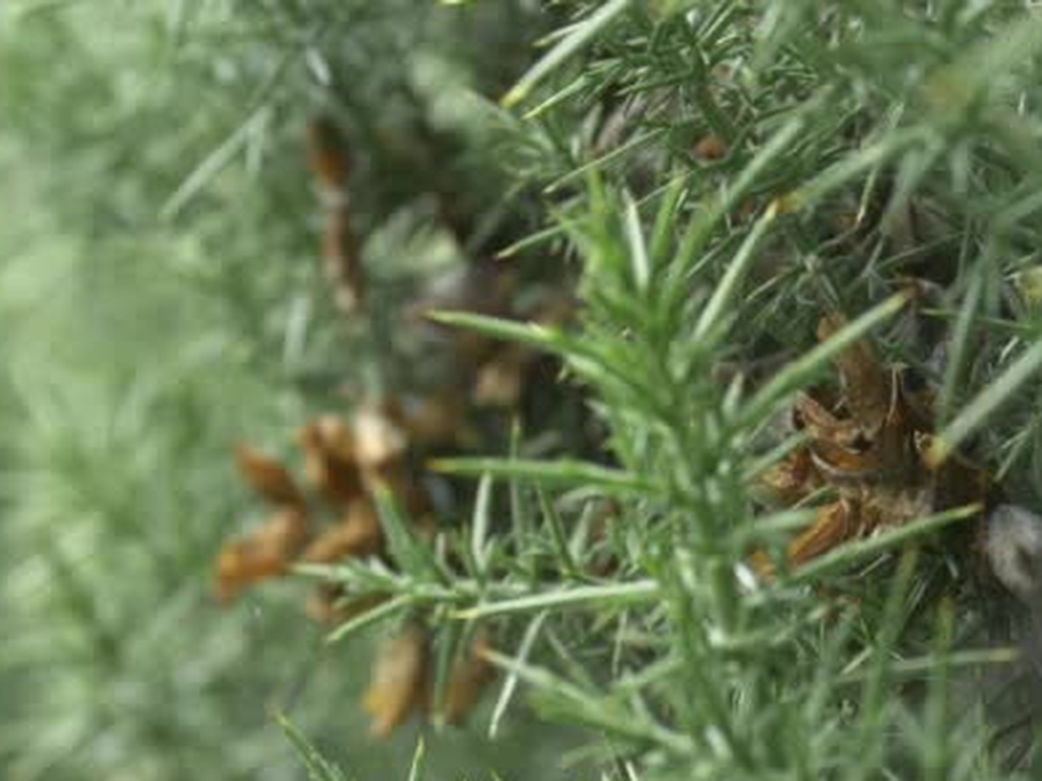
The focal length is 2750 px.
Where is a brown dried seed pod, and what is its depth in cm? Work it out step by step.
Pixel: (398, 681)
Endpoints: (377, 737), (417, 627)
Size in pixels = sqrt((417 - 377)^2 + (737 - 627)^2) = 117 px
Actual size ≈ 1.5 cm
Depth = focal length * actual size / size in pixels = 2750 * 1.5 / 117 = 35.3 cm
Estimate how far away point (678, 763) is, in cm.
25.5
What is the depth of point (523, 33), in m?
0.361
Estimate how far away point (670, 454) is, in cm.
25.6
